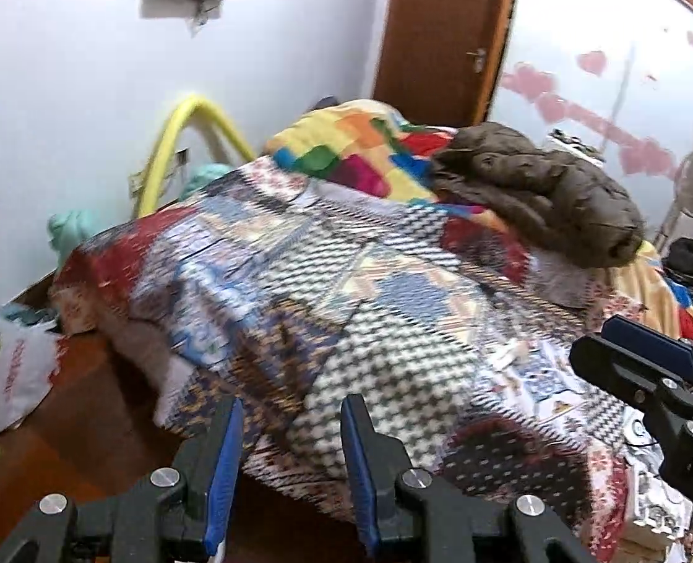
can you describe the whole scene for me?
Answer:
it's a bedroom with a bed covered in a patchwork-print spread, with a colorful blanket and a dark puffy bundle piled toward the back. a brown door stands behind it, and a curved yellow tube rises by the wall on the left. dark gripper parts with blue pads poke in along the bottom and right edges.
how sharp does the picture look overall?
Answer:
a bit soft and blurry
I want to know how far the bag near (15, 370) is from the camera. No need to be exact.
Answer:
The camera is 63cm from the bag near (15, 370).
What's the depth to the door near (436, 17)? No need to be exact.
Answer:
It's roughly 236cm from the lens.
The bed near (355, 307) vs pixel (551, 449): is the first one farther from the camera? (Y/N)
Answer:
Y
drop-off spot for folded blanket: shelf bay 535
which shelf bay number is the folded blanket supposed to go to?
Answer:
bay 535
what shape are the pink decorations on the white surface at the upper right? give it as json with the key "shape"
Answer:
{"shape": "heart"}
